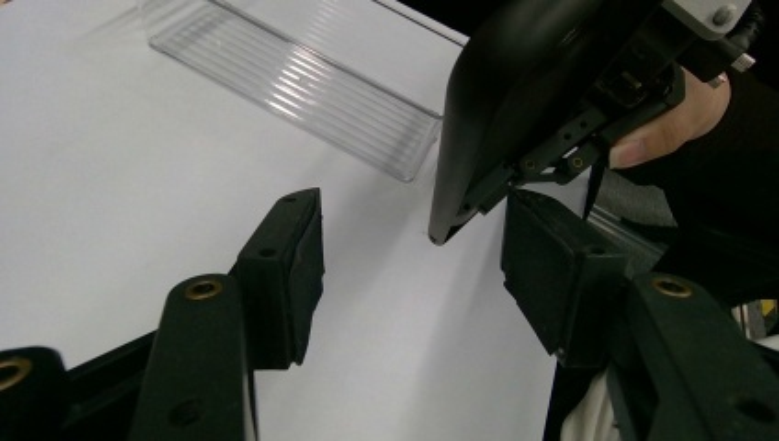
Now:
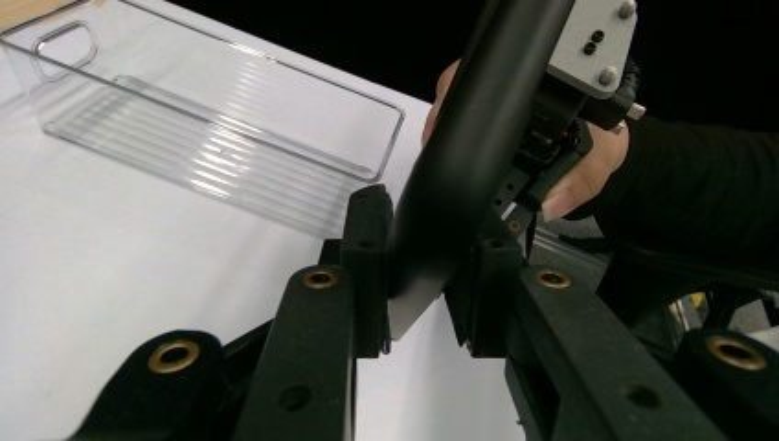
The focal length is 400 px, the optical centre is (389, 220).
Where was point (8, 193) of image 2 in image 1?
[120, 96]
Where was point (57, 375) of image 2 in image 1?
[153, 252]
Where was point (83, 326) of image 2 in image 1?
[174, 216]
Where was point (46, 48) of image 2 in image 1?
out of view
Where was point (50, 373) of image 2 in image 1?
[148, 250]
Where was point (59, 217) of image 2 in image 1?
[159, 122]
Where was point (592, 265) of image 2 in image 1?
[651, 253]
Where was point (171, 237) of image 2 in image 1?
[250, 152]
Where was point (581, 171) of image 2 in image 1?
[662, 124]
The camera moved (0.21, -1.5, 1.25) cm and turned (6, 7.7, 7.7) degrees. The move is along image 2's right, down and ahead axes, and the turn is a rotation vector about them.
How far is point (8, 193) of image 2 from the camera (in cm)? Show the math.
Match in image 1: (120, 96)
Lens distortion: small
With the camera's turn undone = (120, 96) rotated by (-6, -7.7, -7.7) degrees = (28, 173)
Disparity in x = 28 - 8 = 20 px
Pixels from centre = 28 - 389 = -361 px
Depth = (focal length · move right - pixels from centre · move ahead) / disparity = (400 · 0.21 - (-361) · 1.25) / 20 = (84 - (-451.25)) / 20 = 535.25 / 20 = 26.8 cm
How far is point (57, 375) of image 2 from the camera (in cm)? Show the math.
Match in image 1: (153, 252)
Lens distortion: small
With the camera's turn undone = (153, 252) rotated by (-6, -7.7, -7.7) degrees = (79, 339)
Disparity in y = 339 - 375 = -36 px
Pixels from centre = 339 - 220 = 119 px
Depth = (focal length · move down - pixels from centre · move ahead) / disparity = (400 · (-1.5) - 119 · 1.25) / (-36) = (-600 - 148.75) / (-36) = -748.75 / (-36) = 20.8 cm
